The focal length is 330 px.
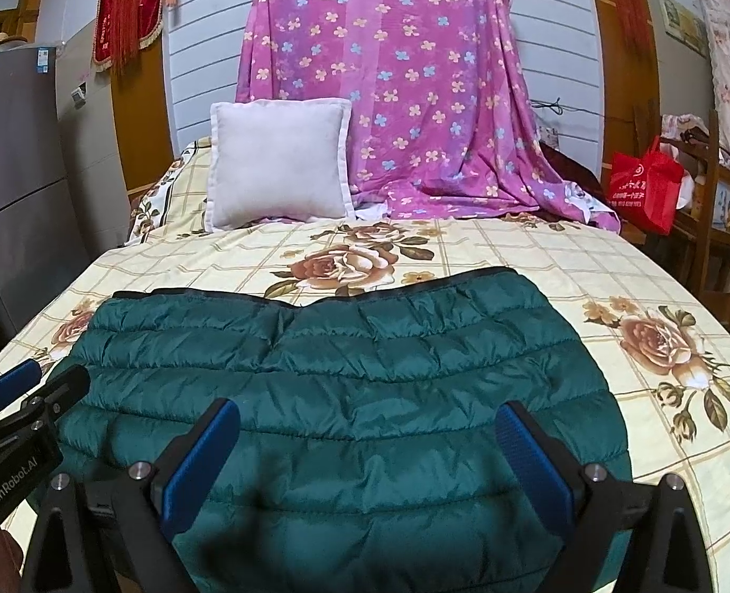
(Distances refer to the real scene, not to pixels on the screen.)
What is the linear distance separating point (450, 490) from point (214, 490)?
0.11m

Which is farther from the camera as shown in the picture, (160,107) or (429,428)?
(160,107)

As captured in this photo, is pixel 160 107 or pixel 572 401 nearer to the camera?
pixel 572 401

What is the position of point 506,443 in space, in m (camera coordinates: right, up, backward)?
(0.049, -0.050, -0.095)

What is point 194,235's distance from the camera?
785 mm

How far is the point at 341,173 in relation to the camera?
848 mm

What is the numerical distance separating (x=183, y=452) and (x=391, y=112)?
1.01 metres

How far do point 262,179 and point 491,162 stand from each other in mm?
682

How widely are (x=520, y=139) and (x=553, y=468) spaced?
1020 millimetres

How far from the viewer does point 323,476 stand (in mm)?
128

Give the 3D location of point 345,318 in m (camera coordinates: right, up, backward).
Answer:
(-0.014, -0.016, -0.238)

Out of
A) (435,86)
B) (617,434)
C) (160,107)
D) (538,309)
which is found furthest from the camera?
(160,107)

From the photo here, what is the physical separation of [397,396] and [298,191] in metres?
0.74

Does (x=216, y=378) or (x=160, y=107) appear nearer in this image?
(x=216, y=378)

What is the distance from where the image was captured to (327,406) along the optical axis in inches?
6.38

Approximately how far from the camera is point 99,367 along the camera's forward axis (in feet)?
0.65

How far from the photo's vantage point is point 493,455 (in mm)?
136

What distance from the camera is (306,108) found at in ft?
2.58

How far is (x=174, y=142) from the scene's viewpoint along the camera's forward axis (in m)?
1.07

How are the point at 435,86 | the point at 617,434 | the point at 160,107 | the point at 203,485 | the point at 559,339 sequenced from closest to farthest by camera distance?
the point at 203,485, the point at 617,434, the point at 559,339, the point at 435,86, the point at 160,107

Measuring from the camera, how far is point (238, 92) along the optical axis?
797 millimetres

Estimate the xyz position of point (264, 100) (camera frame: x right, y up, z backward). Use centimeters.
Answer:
(-29.3, 58.0, -79.2)

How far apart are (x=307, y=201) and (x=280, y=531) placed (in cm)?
80.4
